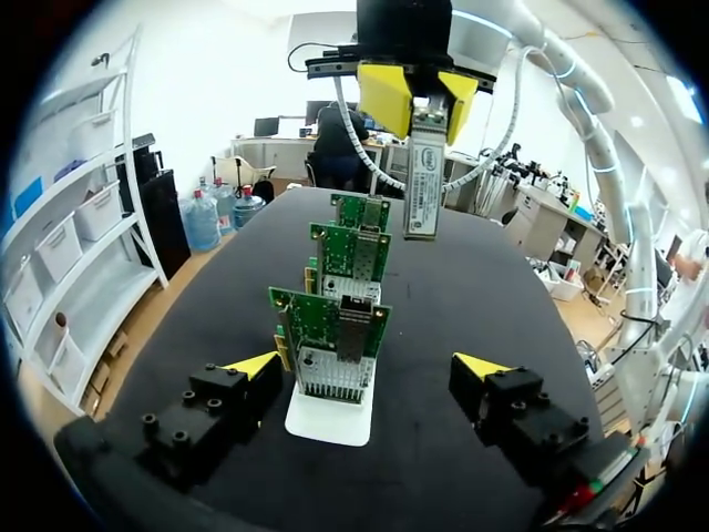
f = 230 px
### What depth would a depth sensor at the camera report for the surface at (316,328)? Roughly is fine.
about 13 cm

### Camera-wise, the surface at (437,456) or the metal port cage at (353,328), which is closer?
the metal port cage at (353,328)

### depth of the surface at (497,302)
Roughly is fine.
about 36 cm

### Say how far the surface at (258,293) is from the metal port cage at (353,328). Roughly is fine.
about 25 cm

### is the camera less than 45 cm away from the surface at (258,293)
yep

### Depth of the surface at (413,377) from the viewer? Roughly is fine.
about 24 cm

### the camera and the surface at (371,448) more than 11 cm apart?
yep

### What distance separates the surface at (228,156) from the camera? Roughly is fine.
about 211 cm

